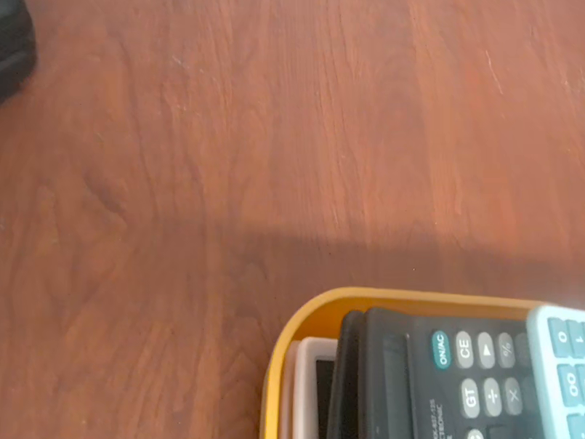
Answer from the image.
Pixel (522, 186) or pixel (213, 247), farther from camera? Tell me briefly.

Pixel (522, 186) is more distant.

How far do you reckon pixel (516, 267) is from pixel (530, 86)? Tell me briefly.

21.1 centimeters

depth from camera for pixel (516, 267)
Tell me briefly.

Maybe 40.4 centimeters.

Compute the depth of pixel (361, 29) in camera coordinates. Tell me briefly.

Its depth is about 44.8 centimeters.

